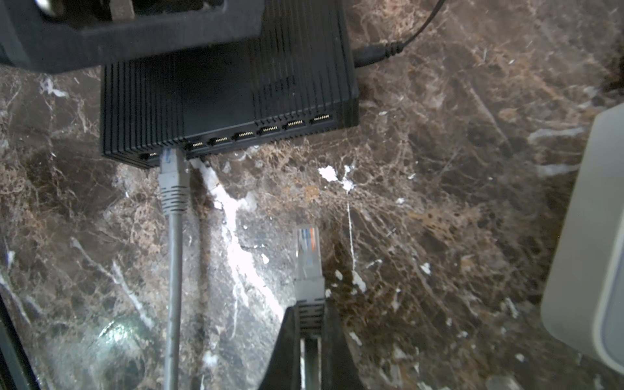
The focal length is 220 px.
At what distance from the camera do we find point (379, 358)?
108 millimetres

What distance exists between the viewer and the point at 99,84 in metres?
0.160

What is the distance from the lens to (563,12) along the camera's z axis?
0.114 m

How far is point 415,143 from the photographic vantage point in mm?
118

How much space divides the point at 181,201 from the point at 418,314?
0.442ft

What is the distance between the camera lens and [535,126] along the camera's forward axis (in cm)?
11.0

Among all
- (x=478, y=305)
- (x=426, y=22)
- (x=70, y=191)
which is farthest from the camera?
(x=70, y=191)

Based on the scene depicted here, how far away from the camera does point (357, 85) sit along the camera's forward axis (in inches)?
3.90

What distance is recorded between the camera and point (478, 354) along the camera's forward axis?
0.101m

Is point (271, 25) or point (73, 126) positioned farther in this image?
point (73, 126)

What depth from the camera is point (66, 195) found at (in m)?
0.153

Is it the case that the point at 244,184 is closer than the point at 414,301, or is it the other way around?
the point at 414,301

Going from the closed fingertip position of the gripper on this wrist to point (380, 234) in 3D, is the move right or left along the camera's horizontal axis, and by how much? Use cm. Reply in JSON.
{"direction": "right", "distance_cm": 3.7}

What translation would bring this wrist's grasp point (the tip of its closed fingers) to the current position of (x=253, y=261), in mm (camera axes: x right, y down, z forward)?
(-32, -14, 30)

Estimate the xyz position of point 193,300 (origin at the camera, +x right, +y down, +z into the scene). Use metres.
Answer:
(-0.069, 0.059, 0.127)

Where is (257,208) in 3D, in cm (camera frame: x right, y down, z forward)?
(-3.2, 0.9, 12.8)

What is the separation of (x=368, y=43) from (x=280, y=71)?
2.37 inches

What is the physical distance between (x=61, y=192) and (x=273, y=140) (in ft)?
0.521

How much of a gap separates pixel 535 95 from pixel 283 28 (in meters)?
0.132

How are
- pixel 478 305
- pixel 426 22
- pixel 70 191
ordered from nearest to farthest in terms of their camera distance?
pixel 478 305 → pixel 426 22 → pixel 70 191

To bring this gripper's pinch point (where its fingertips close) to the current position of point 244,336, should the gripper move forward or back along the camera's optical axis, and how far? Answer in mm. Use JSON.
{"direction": "forward", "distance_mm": 26}

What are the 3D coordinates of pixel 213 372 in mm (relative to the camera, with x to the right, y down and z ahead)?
(-54, 93, 120)

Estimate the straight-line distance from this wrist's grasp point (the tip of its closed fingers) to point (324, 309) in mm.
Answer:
11

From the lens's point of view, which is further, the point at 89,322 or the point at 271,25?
the point at 89,322

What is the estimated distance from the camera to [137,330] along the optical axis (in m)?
0.131

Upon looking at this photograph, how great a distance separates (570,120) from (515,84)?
0.096 ft
